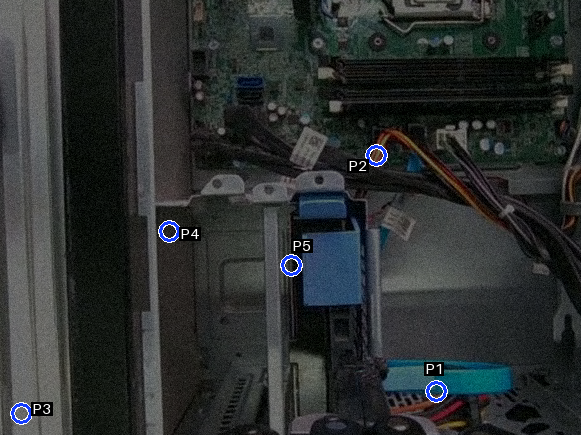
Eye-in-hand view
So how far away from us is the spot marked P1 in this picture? 17.5 centimeters
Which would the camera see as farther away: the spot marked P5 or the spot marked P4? the spot marked P4
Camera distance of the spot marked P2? 27.9 centimeters
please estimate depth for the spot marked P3 34.5 centimeters
